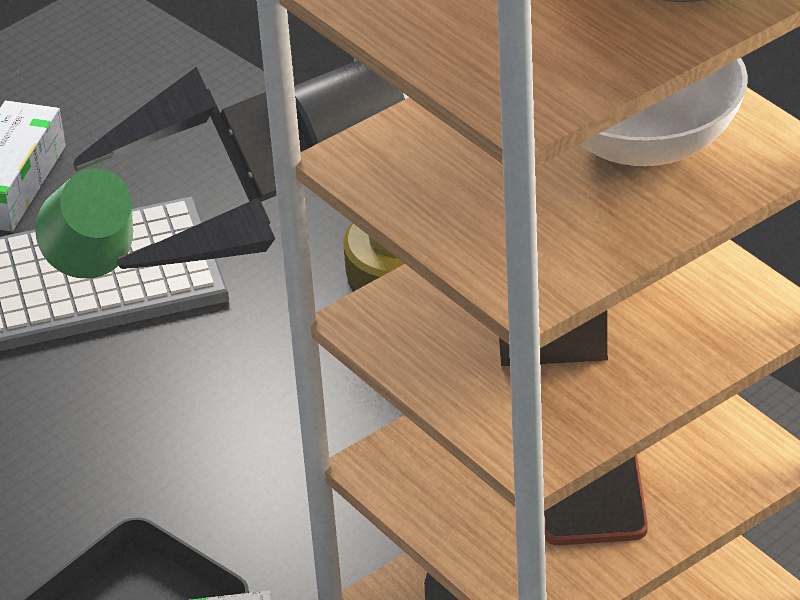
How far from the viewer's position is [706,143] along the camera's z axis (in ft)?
5.517

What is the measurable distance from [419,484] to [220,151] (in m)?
0.607

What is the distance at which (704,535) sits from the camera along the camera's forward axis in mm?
1835

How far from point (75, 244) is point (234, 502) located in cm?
25.6

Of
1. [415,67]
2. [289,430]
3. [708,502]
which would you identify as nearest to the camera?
[415,67]

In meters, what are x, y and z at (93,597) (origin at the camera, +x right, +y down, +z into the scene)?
(-0.220, 0.214, 2.013)

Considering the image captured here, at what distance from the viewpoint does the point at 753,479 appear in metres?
1.872

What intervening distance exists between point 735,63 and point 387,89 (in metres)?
0.356

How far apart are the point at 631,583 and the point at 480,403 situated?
0.537 feet

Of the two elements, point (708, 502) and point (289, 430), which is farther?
point (289, 430)

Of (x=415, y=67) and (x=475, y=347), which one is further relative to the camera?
(x=475, y=347)

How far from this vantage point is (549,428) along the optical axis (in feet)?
5.674

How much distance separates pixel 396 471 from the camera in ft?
6.220

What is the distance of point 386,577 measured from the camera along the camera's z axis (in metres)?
2.002

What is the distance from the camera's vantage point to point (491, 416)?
1.740 m

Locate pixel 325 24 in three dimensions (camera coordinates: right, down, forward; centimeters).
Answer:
(-4.3, -15.9, 161.7)

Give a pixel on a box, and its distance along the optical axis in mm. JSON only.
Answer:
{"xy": [26, 155], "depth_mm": 2352}

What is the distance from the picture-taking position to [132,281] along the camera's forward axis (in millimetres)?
2258
